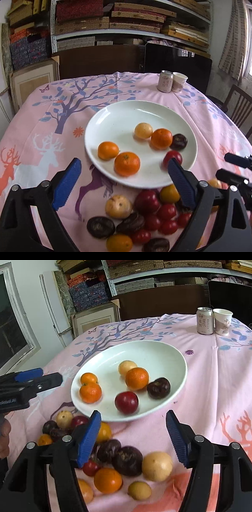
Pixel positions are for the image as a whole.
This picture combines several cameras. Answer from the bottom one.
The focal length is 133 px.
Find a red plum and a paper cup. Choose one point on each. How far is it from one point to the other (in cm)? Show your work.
Red plum: at (127, 402), depth: about 20.6 cm
Paper cup: at (222, 322), depth: about 33.6 cm
Gap in the image plane: about 37.8 cm
Depth gap = 33.6 - 20.6 = 13.0 cm
Distance = sqrt(gap in the image plane^2 + depth gap^2) = sqrt(37.8^2 + 13.0^2) = 40.0 cm
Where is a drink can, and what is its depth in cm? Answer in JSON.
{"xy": [205, 321], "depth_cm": 36.7}
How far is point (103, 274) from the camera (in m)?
1.187
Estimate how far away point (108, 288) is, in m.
1.180
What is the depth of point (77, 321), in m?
1.374
